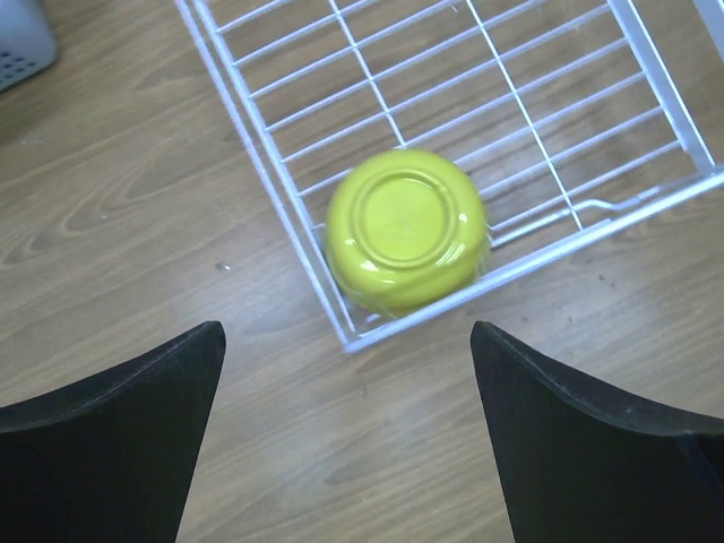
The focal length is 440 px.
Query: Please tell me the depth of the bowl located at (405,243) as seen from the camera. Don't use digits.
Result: Ten inches
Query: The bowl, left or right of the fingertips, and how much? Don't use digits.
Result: One inch right
